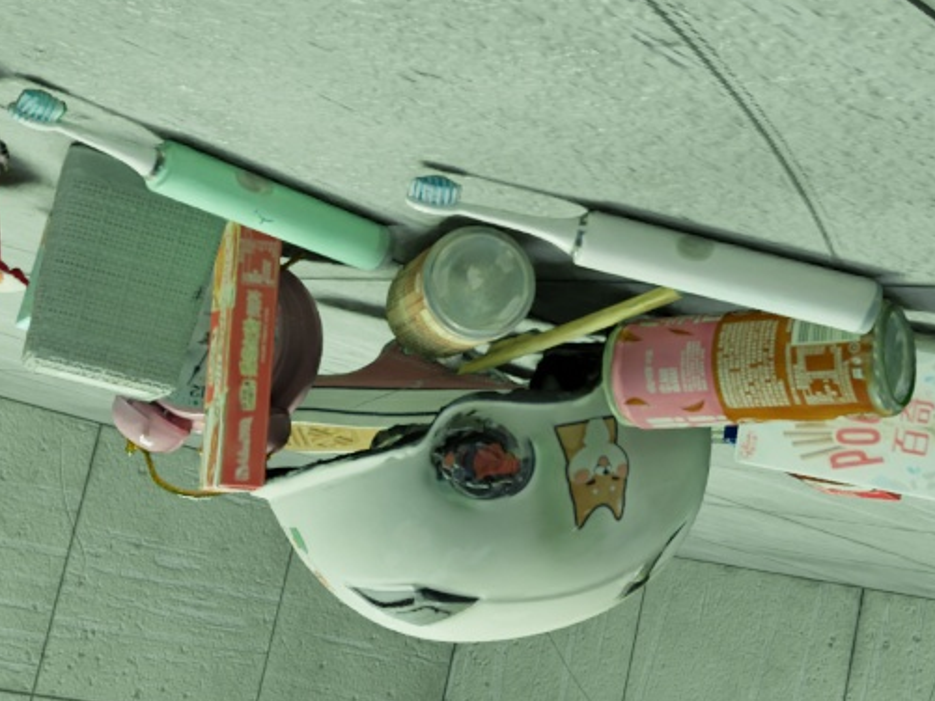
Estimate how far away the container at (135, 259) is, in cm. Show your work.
Edge pixels: (120, 162), (62, 377)
True span parallel to the image plane ≈ 11.9 cm
Apparent span = √((120 - 62)² + (377 - 162)²) = 223 px
Focal length ≈ 1710 px
Depth = focal length · true span / apparent span = 1710 · 11.9 / 223 = 91.3 cm
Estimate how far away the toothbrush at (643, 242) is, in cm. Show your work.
Edge pixels: (410, 191), (880, 314)
True span parallel to the image plane ≈ 22.0 cm
Apparent span = √((880 - 410)² + (314 - 191)²) = 486 px
Depth = focal length · true span / apparent span = 1710 · 22.0 / 486 = 77.4 cm
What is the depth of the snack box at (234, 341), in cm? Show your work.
Edge pixels: (251, 229), (232, 491)
True span parallel to the image plane ≈ 14.6 cm
Apparent span = √((251 - 232)² + (491 - 229)²) = 263 px
Depth = focal length · true span / apparent span = 1710 · 14.6 / 263 = 94.9 cm
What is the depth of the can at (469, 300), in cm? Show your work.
Edge pixels: (387, 291), (535, 291)
True span parallel to the image plane ≈ 7.7 cm
Apparent span = 535 - 387 = 148 px
Depth = focal length · true span / apparent span = 1710 · 7.7 / 148 = 89.0 cm
